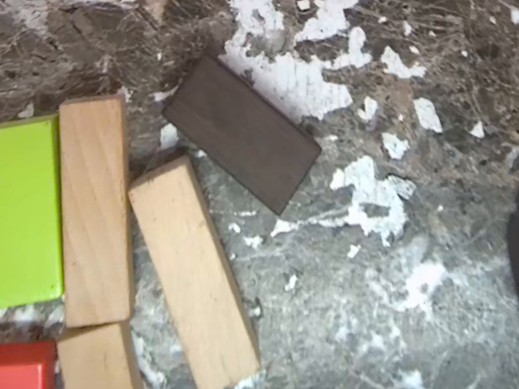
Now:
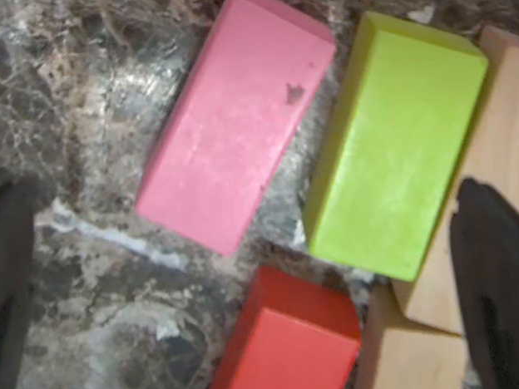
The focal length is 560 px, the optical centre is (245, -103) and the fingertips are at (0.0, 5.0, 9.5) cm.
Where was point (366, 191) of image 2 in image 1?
[4, 246]
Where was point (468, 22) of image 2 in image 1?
[57, 102]
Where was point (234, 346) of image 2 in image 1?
out of view
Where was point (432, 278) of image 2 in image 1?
[75, 289]
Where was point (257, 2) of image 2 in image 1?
out of view
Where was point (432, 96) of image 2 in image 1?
[23, 162]
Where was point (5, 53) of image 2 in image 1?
out of view
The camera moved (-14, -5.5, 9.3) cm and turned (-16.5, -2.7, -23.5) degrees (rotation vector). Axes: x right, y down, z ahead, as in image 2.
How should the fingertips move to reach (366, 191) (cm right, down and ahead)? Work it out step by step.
In image 1: (4, 246)
Lens distortion: small
With the camera's turn undone = (4, 246) rotated by (16.5, 2.7, 23.5) degrees = (-19, -49)
Disparity in x = -19 - 366 = -385 px
Pixels from centre = -19 - 245 = -264 px
Depth = (focal length × move right - pixels from centre × move ahead) / disparity = (560 × (-14) - (-264) × 9.3) / (-385) = (-7840 - (-2455.2)) / (-385) = -5384.8 / (-385) = 14.0 cm
Right of the camera ≈ 3.0 cm
Down from the camera ≈ 6.9 cm
Offset = (right, down, depth) - fingertips = (3.0, 6.9, 14.0) - (0.0, 5.0, 9.5) = (3.0, 1.9, 4.5) cm
Would closing now pinch that exact spot? no
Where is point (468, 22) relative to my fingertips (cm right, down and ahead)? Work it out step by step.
In image 1: (57, 102)
Lens distortion: small
With the camera's turn undone = (57, 102) rotated by (16.5, 2.7, 23.5) degrees = (62, -145)
Disparity in x = 62 - 468 = -406 px
Pixels from centre = 62 - 245 = -183 px
Depth = (focal length × move right - pixels from centre × move ahead) / disparity = (560 × (-14) - (-183) × 9.3) / (-406) = (-7840 - (-1701.9)) / (-406) = -6138.1 / (-406) = 15.1 cm
Right of the camera ≈ 6.0 cm
Down from the camera ≈ 3.2 cm
Offset = (right, down, depth) - fingertips = (6.0, 3.2, 15.1) - (0.0, 5.0, 9.5) = (6.0, -1.8, 5.6) cm
Would closing now pinch that exact spot? no
